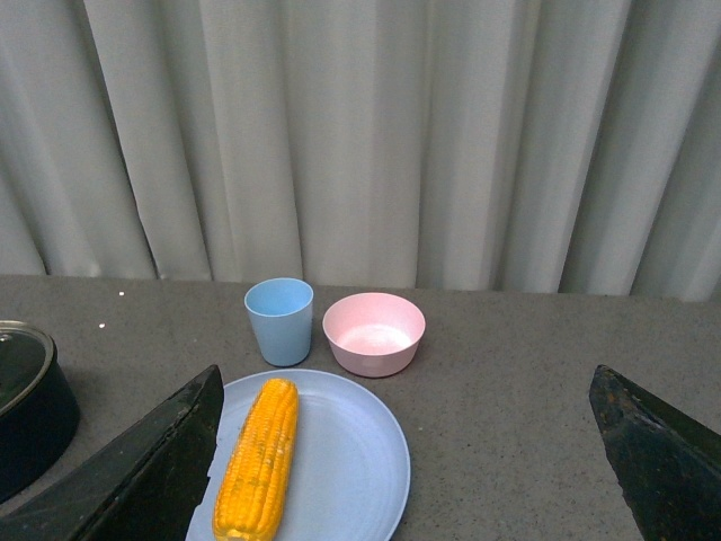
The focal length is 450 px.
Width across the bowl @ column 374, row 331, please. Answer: 0.115 metres
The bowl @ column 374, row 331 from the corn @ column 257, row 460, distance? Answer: 0.254 metres
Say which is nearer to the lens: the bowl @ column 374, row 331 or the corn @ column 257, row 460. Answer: the corn
